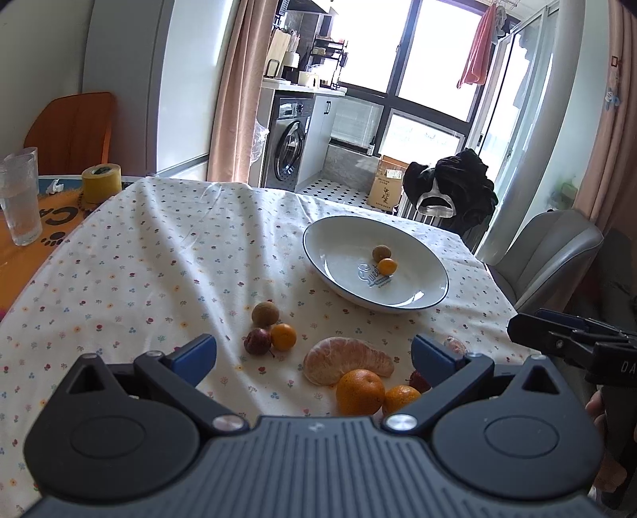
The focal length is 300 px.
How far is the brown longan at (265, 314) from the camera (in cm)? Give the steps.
True size ~ 2.8 cm
Endpoints: (251, 314), (279, 314)
Size in the image = 279 - 251 = 28 px
Depth = focal length * true size / size in the image = 300 * 2.8 / 28 = 30.0 cm
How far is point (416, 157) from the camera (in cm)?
269.7
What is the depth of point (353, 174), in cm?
289.5
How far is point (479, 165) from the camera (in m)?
1.149
